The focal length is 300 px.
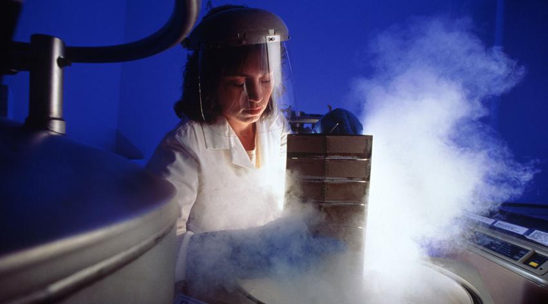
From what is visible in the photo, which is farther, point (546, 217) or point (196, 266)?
point (546, 217)

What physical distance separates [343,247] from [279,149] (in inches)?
31.5

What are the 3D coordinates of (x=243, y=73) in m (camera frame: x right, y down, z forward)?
(-0.10, -0.26, 0.96)

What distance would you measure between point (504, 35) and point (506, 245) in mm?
1794

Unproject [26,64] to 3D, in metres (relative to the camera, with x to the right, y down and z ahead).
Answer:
(-0.38, -0.14, 0.46)

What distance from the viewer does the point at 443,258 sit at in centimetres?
98

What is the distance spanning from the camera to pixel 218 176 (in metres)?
1.31

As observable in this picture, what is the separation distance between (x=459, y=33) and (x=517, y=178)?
1.08 m

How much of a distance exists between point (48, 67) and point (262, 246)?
0.62 meters

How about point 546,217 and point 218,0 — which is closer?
point 546,217

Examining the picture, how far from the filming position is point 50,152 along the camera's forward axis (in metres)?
0.34

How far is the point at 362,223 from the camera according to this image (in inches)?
31.4

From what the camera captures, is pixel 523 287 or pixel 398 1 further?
pixel 398 1

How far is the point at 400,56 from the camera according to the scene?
205cm

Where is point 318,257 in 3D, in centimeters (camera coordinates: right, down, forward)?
(12, 28, 78)

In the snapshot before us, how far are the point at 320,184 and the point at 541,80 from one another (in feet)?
6.95

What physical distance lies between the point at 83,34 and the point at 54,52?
6.37ft

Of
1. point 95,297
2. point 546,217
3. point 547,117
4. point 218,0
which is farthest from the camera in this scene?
point 218,0

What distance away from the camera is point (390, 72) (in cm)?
204

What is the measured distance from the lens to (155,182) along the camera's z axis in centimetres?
40

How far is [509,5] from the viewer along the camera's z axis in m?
2.08

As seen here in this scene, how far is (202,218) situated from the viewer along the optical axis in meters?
1.34

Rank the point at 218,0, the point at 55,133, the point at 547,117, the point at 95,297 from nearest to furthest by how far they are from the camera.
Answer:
1. the point at 95,297
2. the point at 55,133
3. the point at 547,117
4. the point at 218,0
